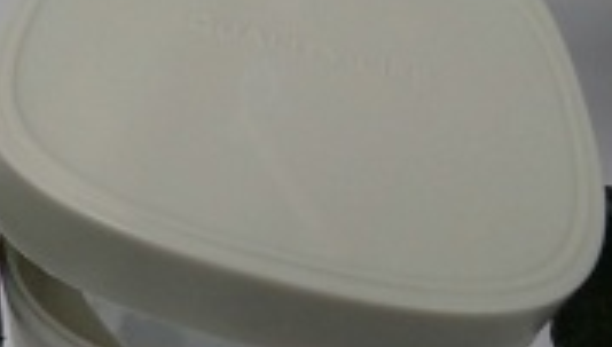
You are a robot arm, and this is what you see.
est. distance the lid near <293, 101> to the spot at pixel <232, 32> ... 12 mm.
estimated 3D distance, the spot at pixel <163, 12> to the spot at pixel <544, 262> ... 50 mm.
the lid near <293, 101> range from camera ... 83 mm.
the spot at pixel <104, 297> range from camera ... 72 mm.
